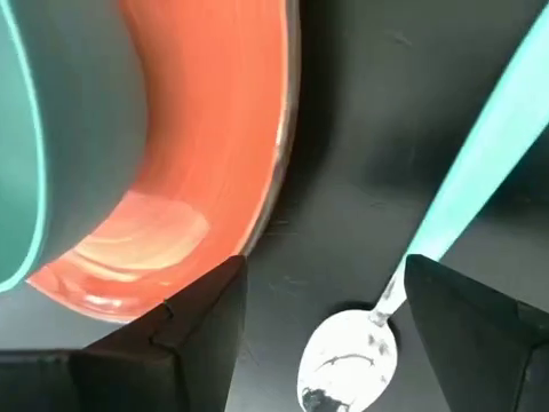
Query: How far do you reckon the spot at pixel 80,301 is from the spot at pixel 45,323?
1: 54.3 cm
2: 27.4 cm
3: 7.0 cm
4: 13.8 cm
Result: 4
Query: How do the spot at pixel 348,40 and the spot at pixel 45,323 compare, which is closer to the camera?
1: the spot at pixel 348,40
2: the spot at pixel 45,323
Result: 1
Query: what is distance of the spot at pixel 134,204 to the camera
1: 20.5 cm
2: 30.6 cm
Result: 1
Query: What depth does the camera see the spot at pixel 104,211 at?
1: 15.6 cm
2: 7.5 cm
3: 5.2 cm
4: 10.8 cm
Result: 1
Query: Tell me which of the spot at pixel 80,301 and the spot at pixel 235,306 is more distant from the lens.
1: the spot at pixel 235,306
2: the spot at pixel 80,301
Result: 2
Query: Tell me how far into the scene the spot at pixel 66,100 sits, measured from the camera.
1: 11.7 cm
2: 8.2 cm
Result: 1
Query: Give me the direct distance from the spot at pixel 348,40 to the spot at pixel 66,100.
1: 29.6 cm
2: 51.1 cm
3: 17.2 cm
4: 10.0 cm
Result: 4
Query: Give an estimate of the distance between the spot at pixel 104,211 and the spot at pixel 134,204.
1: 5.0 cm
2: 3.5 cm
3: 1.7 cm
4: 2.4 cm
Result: 1
